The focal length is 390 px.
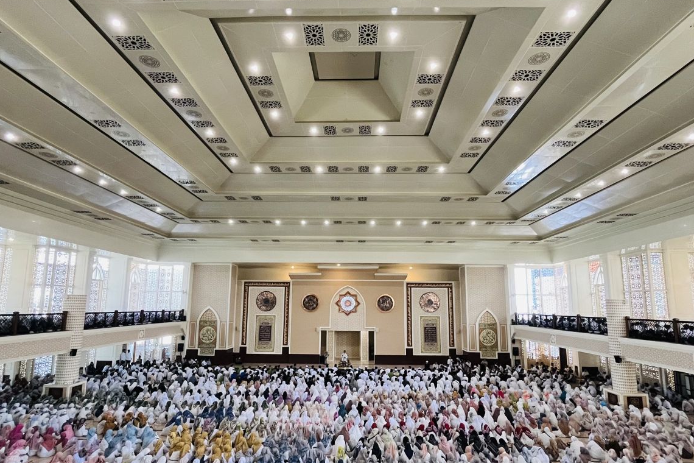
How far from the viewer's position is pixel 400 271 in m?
18.3

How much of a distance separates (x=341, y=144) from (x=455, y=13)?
431cm

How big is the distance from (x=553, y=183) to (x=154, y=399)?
38.3ft

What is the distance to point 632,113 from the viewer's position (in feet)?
21.5

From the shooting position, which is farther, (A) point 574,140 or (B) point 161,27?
(A) point 574,140

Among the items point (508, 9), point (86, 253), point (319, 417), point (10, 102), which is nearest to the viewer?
point (508, 9)

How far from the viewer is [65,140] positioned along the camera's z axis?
740 cm

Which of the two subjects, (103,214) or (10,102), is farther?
(103,214)

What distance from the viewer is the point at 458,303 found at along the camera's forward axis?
59.7 ft

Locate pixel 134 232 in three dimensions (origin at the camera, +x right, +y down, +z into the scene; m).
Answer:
(-7.77, 0.04, 14.33)

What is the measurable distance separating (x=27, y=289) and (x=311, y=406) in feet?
30.2

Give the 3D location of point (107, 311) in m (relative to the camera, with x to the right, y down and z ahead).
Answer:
(-8.97, 3.00, 14.63)

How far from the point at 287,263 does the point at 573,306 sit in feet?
37.7

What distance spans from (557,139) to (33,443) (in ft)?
36.9

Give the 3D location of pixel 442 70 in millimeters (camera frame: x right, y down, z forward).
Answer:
(1547, -2605, 6434)

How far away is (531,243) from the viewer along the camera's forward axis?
15.7 m

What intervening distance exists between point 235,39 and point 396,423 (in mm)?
7968

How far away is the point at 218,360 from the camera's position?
1665 centimetres

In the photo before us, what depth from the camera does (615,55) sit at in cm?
507

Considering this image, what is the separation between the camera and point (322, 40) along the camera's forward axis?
5.71m

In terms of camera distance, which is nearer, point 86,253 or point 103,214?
point 103,214

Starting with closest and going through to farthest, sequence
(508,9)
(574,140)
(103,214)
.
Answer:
(508,9), (574,140), (103,214)

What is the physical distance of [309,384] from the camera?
12.1 meters
